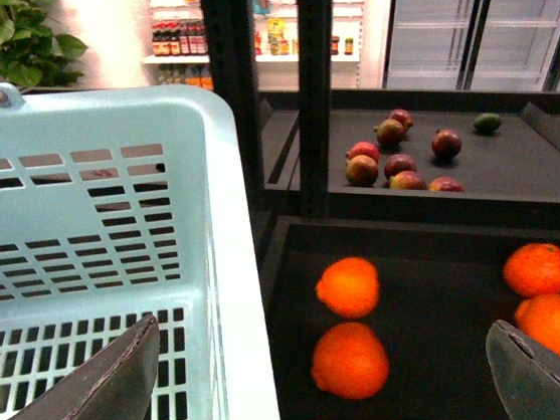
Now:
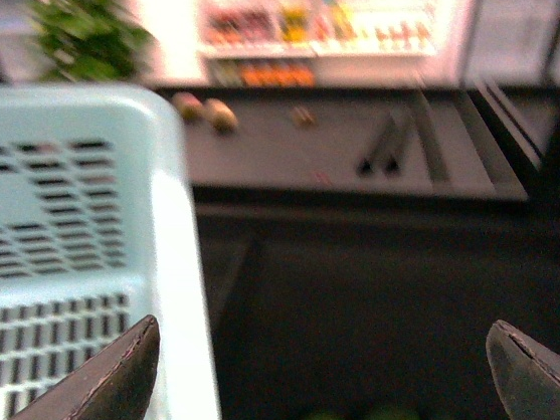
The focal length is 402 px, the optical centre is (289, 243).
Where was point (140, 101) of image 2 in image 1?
moved
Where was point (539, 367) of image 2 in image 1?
on the gripper
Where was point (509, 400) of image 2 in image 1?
on the gripper
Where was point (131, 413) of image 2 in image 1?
on the gripper
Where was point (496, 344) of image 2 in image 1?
on the gripper
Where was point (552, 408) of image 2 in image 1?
on the gripper
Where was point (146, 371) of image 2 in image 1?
on the gripper
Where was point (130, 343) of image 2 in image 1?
on the gripper
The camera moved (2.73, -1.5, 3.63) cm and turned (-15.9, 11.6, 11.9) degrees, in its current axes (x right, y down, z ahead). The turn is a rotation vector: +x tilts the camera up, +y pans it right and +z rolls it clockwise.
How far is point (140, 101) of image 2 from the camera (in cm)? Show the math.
Match in image 1: it moved, so can't triangulate
Depth ≈ 24.6 cm
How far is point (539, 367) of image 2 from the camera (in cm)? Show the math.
Match in image 1: it moves with the camera, so can't triangulate
Depth ≈ 8.1 cm
